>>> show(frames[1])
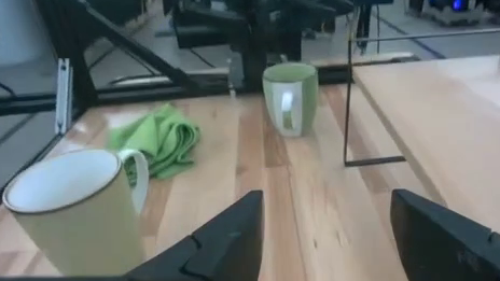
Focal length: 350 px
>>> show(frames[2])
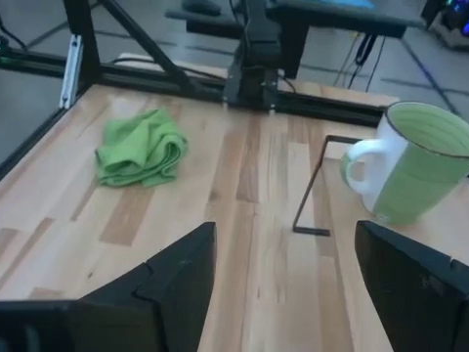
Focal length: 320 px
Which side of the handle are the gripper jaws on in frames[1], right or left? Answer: right
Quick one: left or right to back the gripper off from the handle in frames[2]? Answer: left
